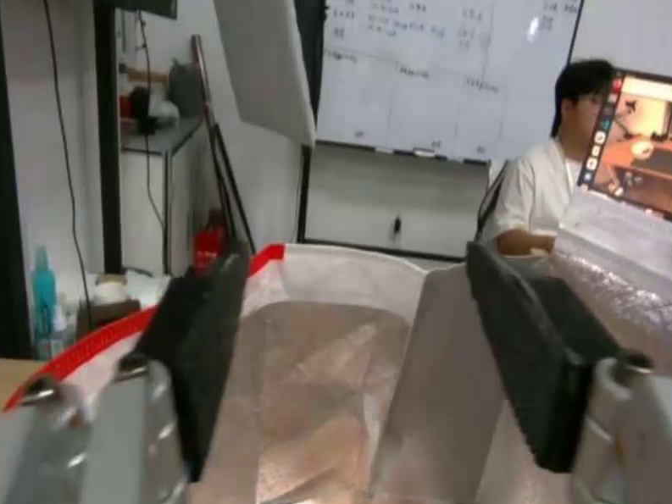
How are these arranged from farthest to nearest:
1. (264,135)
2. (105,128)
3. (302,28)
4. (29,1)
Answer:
(264,135)
(302,28)
(105,128)
(29,1)

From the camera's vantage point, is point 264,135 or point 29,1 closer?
point 29,1

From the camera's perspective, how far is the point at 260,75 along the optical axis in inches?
63.54

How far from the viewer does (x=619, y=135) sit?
1.079 m

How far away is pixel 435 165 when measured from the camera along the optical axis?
291.2cm

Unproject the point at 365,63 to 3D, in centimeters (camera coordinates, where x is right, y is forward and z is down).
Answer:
(18.1, 253.7, -85.9)

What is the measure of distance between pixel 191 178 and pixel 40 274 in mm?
1439

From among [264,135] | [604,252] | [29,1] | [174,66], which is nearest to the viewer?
[604,252]

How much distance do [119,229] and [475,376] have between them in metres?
1.264

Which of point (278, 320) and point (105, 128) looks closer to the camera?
point (278, 320)

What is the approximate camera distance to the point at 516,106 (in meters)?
2.730

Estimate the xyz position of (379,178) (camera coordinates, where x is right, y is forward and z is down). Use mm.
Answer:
(300, 2879, -380)

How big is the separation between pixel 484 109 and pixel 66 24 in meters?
2.357

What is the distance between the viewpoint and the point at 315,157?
277.2 cm

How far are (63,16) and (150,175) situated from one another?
647 mm

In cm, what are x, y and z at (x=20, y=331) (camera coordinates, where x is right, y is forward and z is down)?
(-58.3, 75.0, 11.1)

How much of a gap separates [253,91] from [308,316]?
1559mm

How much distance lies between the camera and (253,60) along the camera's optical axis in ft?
5.268

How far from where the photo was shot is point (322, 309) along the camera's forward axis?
0.274 metres

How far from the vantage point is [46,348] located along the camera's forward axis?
84.2cm

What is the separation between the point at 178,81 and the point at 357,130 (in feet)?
3.483

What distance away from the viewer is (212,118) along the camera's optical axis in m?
2.588

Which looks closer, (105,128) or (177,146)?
(105,128)
